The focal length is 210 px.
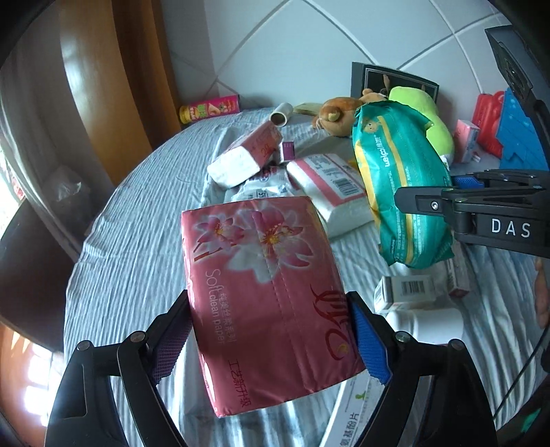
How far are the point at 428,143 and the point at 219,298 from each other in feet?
0.588

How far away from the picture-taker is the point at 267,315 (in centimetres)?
8.9

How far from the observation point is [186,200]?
0.338 m

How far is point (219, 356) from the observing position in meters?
0.078

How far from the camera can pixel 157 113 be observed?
56.9 cm

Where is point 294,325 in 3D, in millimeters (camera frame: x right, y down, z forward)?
(10, 40, 88)

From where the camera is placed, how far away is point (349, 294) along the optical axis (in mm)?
101

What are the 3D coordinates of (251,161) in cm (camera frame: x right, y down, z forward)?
(-2.8, -10.3, 28.3)

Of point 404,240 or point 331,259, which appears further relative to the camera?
point 404,240

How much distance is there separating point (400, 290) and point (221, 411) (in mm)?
182

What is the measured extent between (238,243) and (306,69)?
71.1 centimetres

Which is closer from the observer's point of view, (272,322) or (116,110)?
(272,322)

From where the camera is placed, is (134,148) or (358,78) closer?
(358,78)

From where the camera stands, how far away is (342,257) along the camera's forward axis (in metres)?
0.239

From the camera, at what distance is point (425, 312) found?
14.5 centimetres

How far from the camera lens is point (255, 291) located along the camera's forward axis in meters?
0.095

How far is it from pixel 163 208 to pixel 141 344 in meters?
0.313
